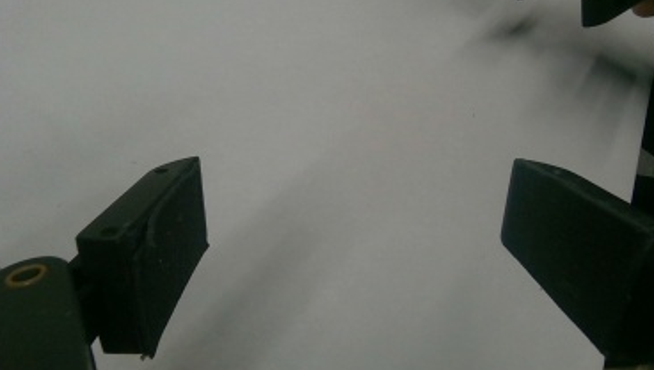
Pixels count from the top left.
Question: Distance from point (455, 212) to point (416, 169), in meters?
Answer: 0.030 meters

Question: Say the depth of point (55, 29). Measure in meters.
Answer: 0.189 meters

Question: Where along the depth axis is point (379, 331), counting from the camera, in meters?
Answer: 0.159 meters

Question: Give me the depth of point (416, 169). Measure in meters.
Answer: 0.213 meters

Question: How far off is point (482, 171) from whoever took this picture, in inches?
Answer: 9.0 inches

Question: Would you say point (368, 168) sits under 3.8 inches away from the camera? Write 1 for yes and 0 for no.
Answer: 0

